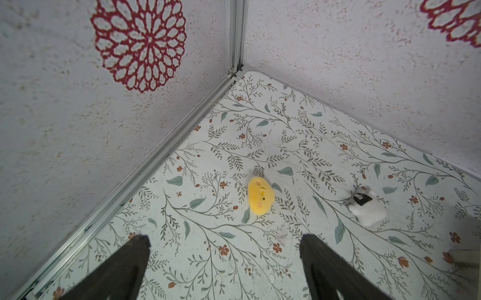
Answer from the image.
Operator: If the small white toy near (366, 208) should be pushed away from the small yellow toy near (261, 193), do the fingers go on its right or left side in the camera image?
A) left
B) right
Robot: A) left
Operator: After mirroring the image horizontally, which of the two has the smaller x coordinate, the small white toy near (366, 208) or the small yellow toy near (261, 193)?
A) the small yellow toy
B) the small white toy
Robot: B) the small white toy
